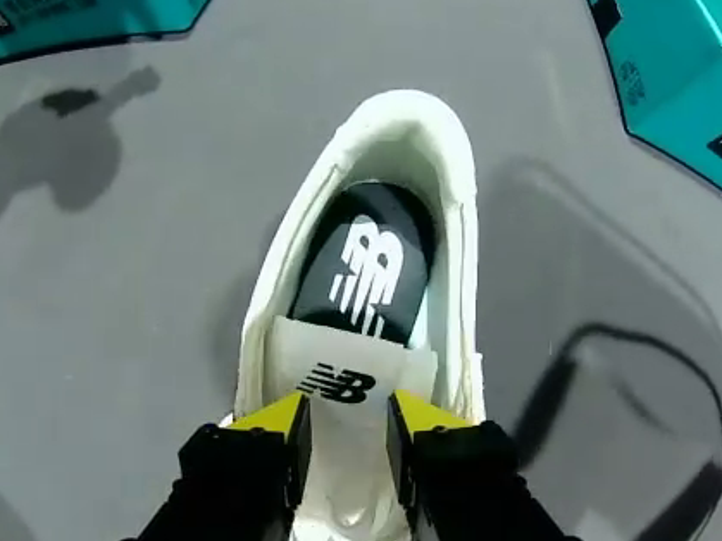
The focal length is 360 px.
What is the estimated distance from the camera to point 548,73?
0.252 m

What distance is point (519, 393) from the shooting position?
0.207m

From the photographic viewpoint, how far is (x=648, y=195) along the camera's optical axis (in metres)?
0.238

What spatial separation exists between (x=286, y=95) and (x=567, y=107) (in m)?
0.225

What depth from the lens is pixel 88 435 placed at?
18.6cm

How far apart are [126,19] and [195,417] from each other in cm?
33.3

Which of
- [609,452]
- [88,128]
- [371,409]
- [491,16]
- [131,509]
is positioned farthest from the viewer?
[491,16]

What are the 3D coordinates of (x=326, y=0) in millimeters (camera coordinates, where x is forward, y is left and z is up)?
(254, 28, 234)

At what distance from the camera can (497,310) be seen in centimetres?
21.5

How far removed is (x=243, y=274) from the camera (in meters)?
0.211

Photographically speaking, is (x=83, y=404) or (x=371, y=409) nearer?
(x=371, y=409)

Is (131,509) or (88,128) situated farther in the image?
(88,128)

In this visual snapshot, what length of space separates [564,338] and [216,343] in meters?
0.222

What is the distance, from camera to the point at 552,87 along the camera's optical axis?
25.0 cm

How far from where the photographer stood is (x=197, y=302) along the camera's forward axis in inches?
8.15

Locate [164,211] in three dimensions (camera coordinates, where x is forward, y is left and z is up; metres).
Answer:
(0.216, 0.130, 0.039)

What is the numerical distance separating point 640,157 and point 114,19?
489 mm

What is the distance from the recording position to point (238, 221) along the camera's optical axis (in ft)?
0.712

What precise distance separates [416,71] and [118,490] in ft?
1.234

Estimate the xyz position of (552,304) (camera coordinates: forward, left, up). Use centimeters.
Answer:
(21.7, -12.6, -2.3)

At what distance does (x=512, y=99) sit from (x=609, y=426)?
0.844 feet

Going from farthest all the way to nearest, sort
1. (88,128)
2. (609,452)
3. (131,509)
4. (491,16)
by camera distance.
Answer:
1. (491,16)
2. (88,128)
3. (609,452)
4. (131,509)

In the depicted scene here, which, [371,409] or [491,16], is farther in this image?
[491,16]
